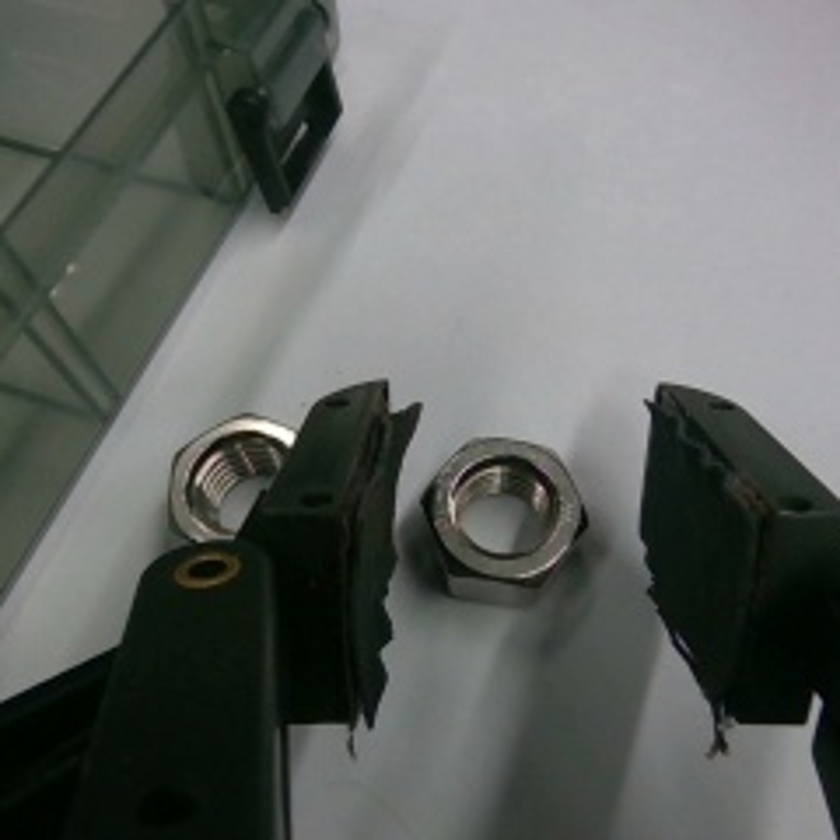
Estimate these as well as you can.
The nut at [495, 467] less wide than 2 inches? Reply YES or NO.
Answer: YES
